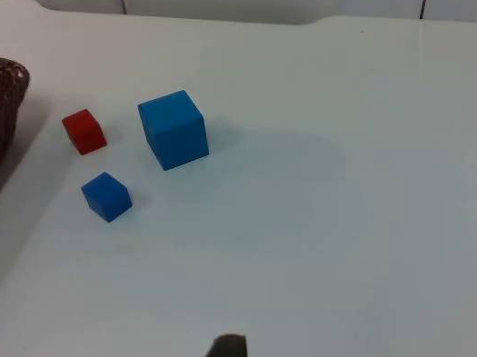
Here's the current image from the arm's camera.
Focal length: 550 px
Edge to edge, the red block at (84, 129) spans 3 cm.
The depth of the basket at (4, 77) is 54 cm.
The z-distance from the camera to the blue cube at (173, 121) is 52 cm.
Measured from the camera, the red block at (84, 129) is 55 cm away.
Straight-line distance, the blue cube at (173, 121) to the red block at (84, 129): 10 cm.
